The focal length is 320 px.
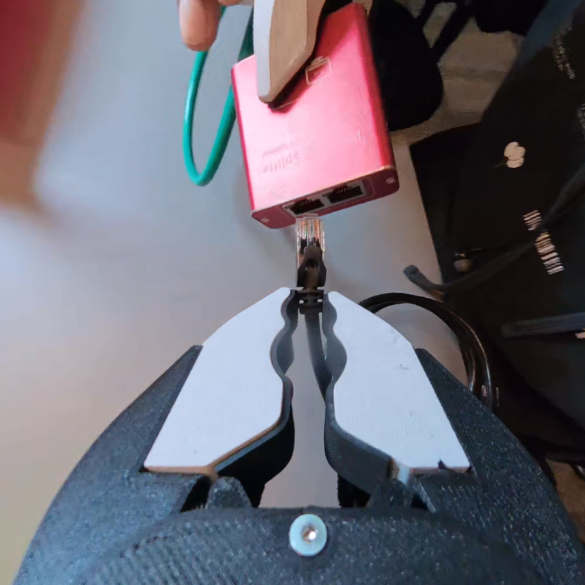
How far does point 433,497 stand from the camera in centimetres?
5.4

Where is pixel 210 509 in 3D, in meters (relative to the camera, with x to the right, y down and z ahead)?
(-0.014, 0.039, 0.054)

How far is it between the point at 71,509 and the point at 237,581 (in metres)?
0.034

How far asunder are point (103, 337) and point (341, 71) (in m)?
0.209

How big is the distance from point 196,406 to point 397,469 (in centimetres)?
4.7

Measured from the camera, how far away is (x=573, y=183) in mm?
210

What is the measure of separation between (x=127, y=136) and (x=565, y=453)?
465 millimetres

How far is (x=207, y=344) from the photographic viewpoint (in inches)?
3.80

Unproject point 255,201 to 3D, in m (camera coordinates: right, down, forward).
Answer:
(-0.014, -0.034, 0.129)

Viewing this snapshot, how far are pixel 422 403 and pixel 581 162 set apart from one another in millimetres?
239

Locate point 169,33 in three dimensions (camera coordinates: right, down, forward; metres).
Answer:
(-0.099, -0.209, 0.286)

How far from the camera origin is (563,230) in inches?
8.50

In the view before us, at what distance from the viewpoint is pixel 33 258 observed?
225mm

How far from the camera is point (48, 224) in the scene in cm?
23.3

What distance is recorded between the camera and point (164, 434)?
69 mm

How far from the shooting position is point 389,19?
317mm

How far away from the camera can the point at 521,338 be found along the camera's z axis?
0.770ft
